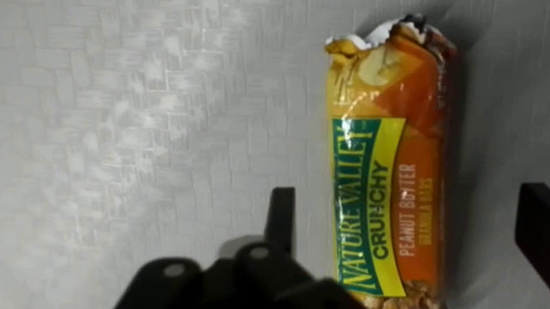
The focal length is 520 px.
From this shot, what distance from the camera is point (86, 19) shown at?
0.687 ft

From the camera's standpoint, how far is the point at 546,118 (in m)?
0.176

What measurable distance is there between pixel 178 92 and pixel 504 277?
5.89 inches

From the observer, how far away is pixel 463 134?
0.186 meters

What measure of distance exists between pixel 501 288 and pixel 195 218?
0.130 m

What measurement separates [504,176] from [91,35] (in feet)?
0.555

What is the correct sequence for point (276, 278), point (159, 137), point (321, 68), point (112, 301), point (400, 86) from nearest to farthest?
point (276, 278) → point (400, 86) → point (321, 68) → point (159, 137) → point (112, 301)

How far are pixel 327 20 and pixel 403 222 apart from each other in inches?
3.02

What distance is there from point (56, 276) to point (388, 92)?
7.33 inches

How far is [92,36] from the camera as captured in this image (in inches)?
8.31

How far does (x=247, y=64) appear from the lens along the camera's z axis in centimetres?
19.8

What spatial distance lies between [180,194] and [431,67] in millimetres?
119

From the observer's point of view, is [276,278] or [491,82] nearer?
[276,278]

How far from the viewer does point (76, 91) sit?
0.726 ft

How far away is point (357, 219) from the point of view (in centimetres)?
18.0

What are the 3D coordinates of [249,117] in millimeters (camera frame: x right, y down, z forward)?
(-10, -15, 205)

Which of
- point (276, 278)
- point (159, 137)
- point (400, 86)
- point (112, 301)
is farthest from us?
point (112, 301)

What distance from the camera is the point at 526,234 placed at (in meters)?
0.152

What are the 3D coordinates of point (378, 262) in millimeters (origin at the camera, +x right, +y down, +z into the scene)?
(37, 39, 182)

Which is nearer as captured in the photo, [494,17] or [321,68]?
[494,17]

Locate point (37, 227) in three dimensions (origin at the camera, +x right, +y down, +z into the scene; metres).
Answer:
(-0.110, 0.034, 0.250)

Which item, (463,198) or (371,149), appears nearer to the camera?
(371,149)

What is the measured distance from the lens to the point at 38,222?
24.9 centimetres
